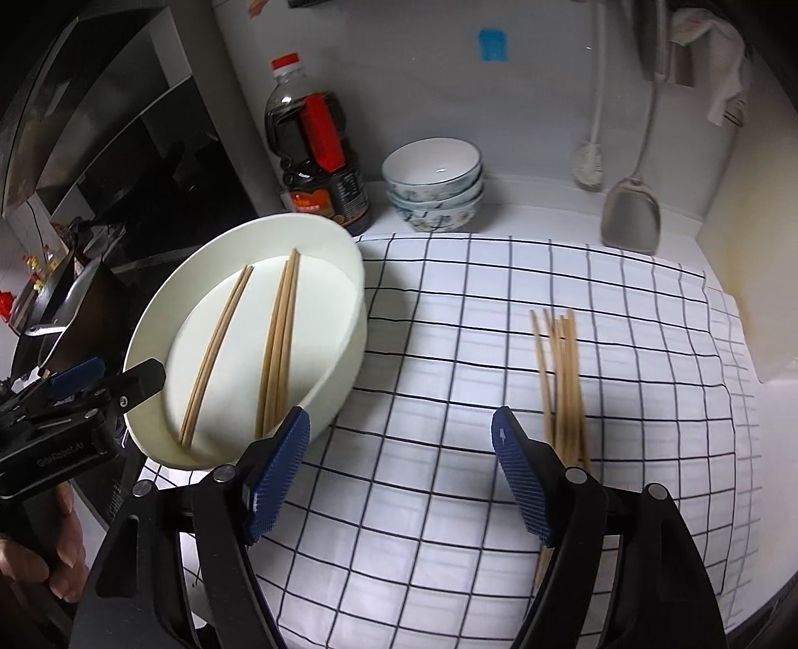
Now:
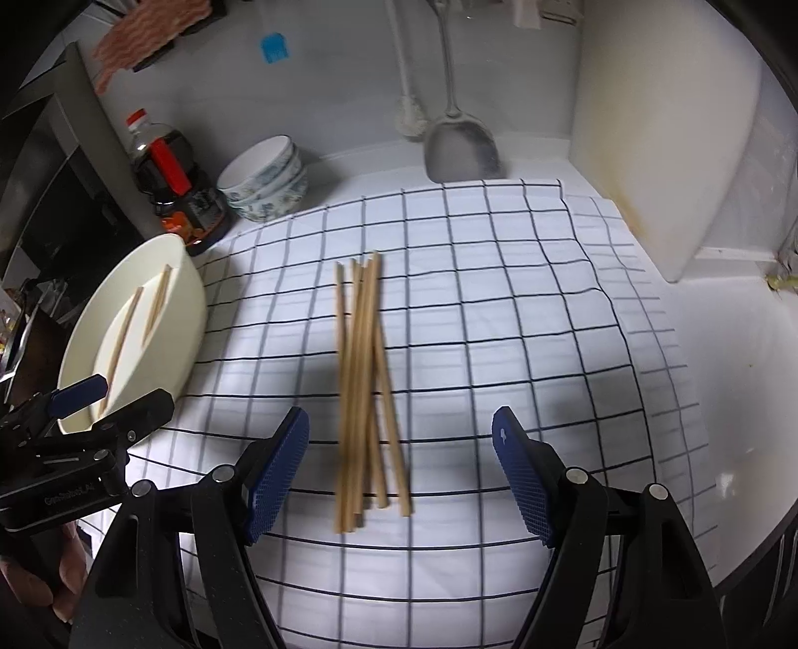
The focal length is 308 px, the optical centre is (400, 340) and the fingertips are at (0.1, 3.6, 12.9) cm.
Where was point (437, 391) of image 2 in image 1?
[621, 462]
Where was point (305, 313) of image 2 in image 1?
[501, 360]
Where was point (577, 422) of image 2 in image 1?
[699, 495]
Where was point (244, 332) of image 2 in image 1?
[422, 365]
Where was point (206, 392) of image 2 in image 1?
[376, 430]
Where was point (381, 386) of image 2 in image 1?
[586, 454]
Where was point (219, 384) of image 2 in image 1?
[394, 424]
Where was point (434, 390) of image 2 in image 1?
[619, 461]
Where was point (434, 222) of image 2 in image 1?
[613, 289]
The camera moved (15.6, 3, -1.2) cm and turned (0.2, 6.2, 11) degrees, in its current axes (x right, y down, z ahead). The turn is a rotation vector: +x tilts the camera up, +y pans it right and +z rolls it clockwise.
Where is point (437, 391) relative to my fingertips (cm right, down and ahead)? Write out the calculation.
Same point in image 1: (621, 462)
Lens distortion: too large to triangulate
Estimated depth ≈ 22.9 cm
Right of the camera = (x - centre x) · depth / focal length = (437 - 400) · 22.9 / 308 = 2.8 cm
Down from the camera = (y - centre y) · depth / focal length = (391 - 340) · 22.9 / 308 = 3.8 cm
From the fingertips = (right, down, depth) - fingertips = (2.8, 3.8, 22.9) - (0.1, 3.6, 12.9) = (2.7, 0.2, 10.0) cm
Between the fingers? no
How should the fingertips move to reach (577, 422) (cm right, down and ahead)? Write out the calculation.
Same point in image 1: (699, 495)
Lens distortion: too large to triangulate
Estimated depth ≈ 19.5 cm
Right of the camera ≈ 13.1 cm
Down from the camera ≈ 6.0 cm
From the fingertips = (right, down, depth) - fingertips = (13.1, 6.0, 19.5) - (0.1, 3.6, 12.9) = (13.0, 2.4, 6.6) cm
Between the fingers? no
